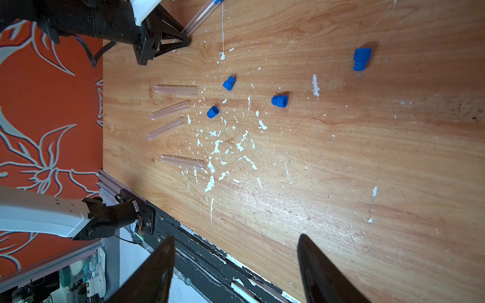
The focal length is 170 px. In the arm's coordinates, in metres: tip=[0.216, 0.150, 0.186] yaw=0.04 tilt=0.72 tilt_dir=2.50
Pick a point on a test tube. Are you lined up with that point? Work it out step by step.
Test tube: at (180, 106)
Spot straight below the gripper: (308, 182)
Error right in the picture ≈ -0.264 m
Error up in the picture ≈ 0.125 m
Picture right, in the arm's axes = (cos(yaw), sin(yaw)) = (cos(0.04), sin(0.04)) = (0.999, 0.040)
Picture up, in the arm's axes = (-sin(yaw), cos(yaw)) = (-0.040, 0.999)
Move = error right · picture right + error up · picture up = -0.264 · (0.999, 0.040) + 0.125 · (-0.040, 0.999) = (-0.269, 0.114) m
Target = tip + move = (0.216, 0.150) + (-0.269, 0.114) = (-0.053, 0.264) m
Length of the move = √((-0.269)² + 0.114²) = 0.292 m
Lined up (within 0.02 m)? 0.292 ≥ 0.02, so no
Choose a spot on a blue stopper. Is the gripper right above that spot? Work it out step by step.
Blue stopper: at (362, 53)
Spot straight below the gripper: (308, 182)
Error right in the picture ≈ 0.059 m
Error up in the picture ≈ 0.146 m
Picture right, in the arm's axes = (cos(yaw), sin(yaw)) = (cos(0.04), sin(0.04)) = (0.999, 0.040)
Picture up, in the arm's axes = (-sin(yaw), cos(yaw)) = (-0.040, 0.999)
Move = error right · picture right + error up · picture up = 0.059 · (0.999, 0.040) + 0.146 · (-0.040, 0.999) = (0.053, 0.148) m
Target = tip + move = (0.216, 0.150) + (0.053, 0.148) = (0.269, 0.298) m
Length of the move = √(0.053² + 0.148²) = 0.157 m
Lined up (within 0.02 m)? 0.157 ≥ 0.02, so no
